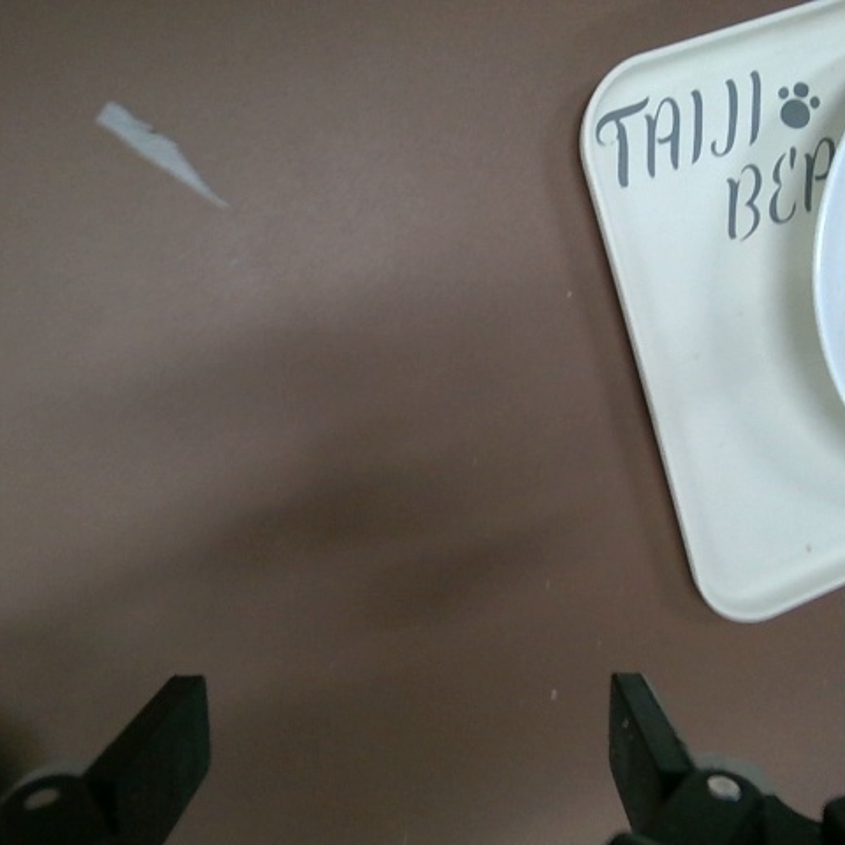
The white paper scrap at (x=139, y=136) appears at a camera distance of 257 millimeters.
